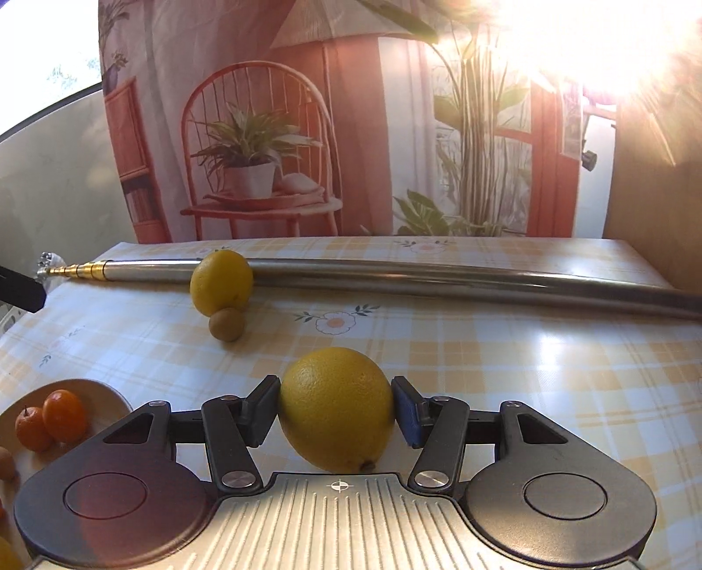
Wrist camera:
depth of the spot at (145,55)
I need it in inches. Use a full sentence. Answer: The range from the camera to the spot at (145,55) is 22.4 in.
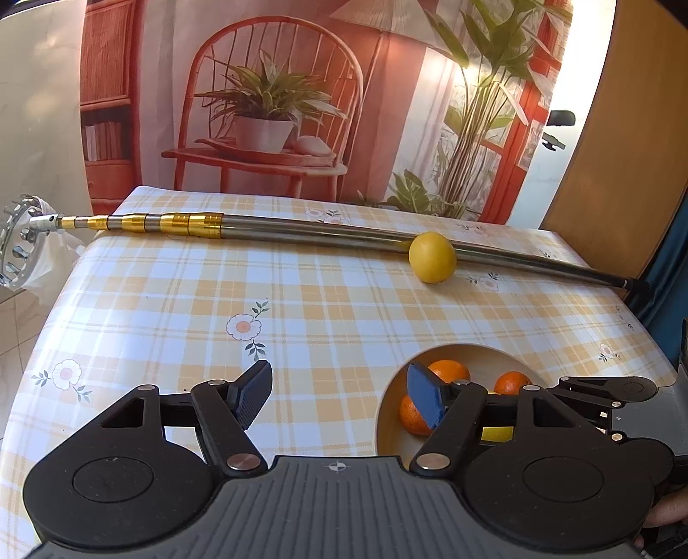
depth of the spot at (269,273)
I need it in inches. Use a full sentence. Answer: The range from the camera to the spot at (269,273) is 13.3 in.
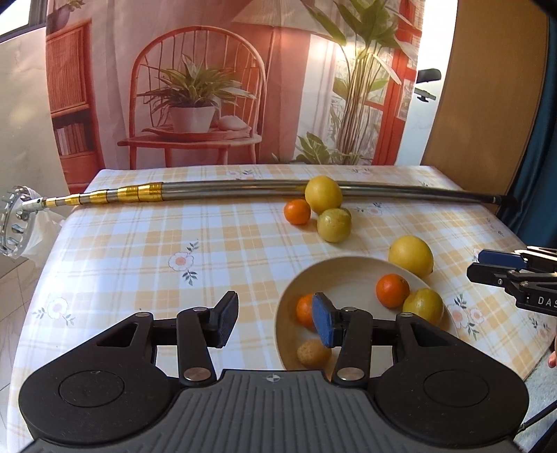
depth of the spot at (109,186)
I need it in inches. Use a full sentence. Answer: The range from the camera to the spot at (109,186) is 16.6 in.
